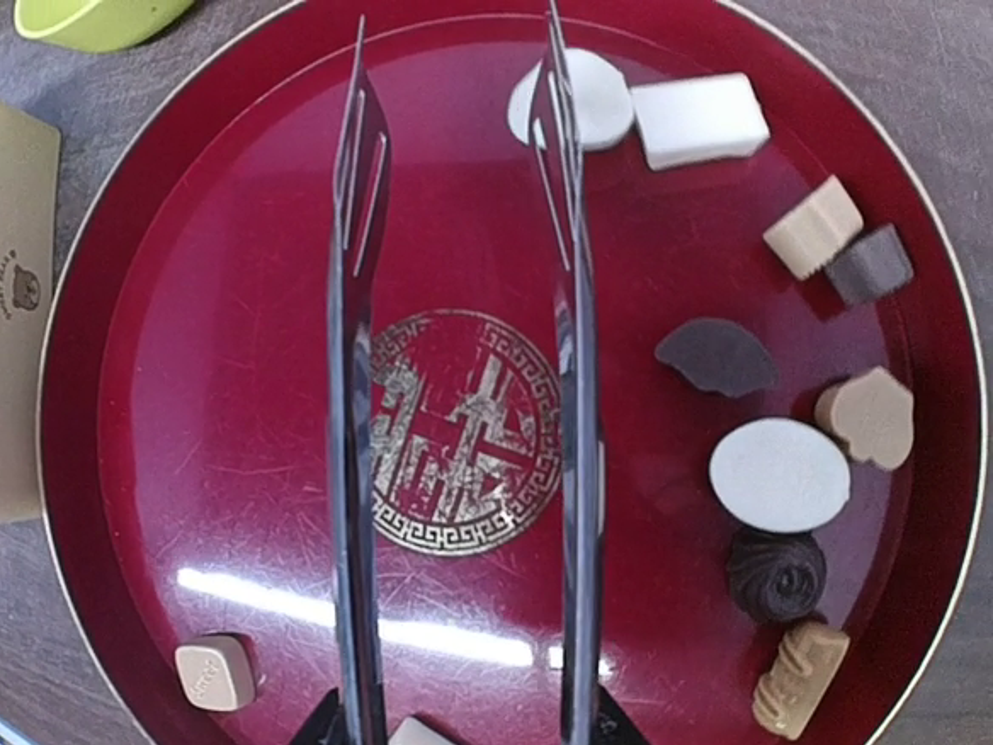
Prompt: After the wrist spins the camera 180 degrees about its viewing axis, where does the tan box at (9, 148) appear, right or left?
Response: right

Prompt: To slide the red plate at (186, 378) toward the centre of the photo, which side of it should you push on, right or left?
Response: left

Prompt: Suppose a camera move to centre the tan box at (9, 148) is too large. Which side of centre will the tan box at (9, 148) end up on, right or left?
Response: right

